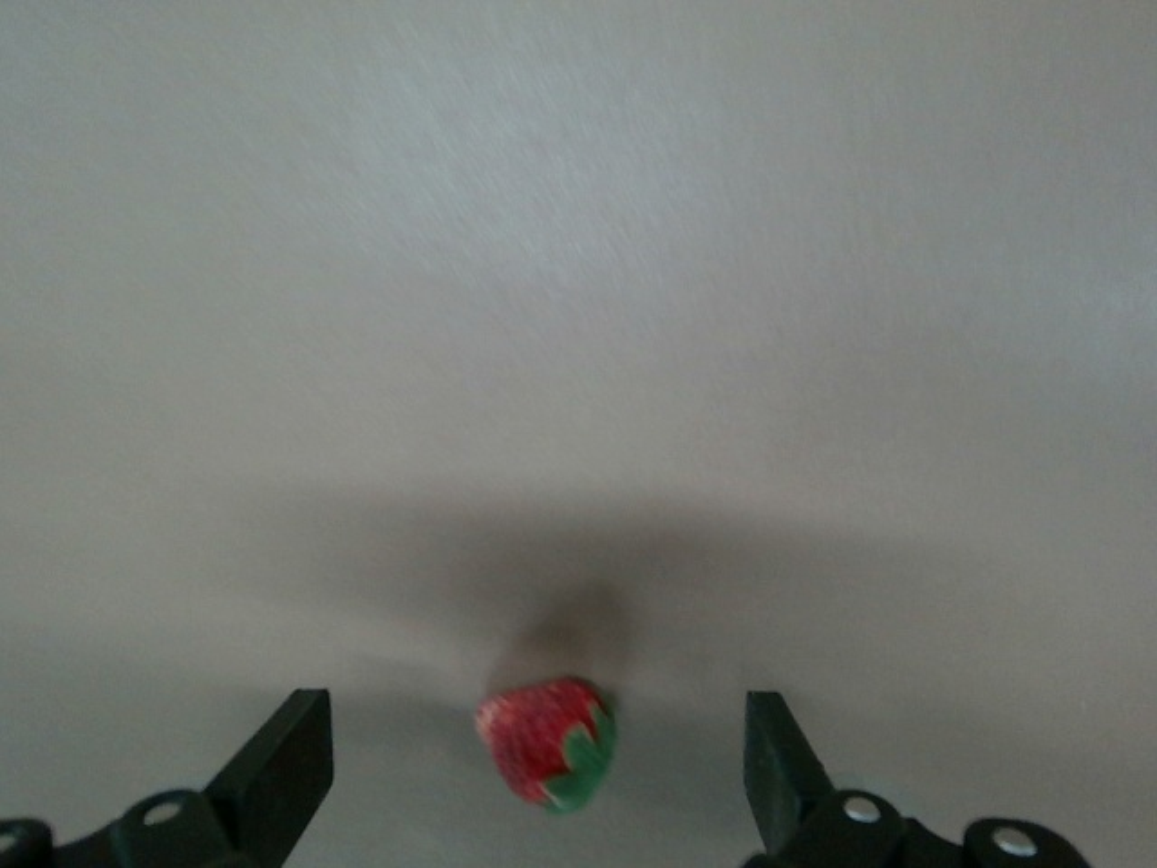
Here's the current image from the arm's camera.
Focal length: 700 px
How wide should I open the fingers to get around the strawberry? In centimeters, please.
3.1 centimeters

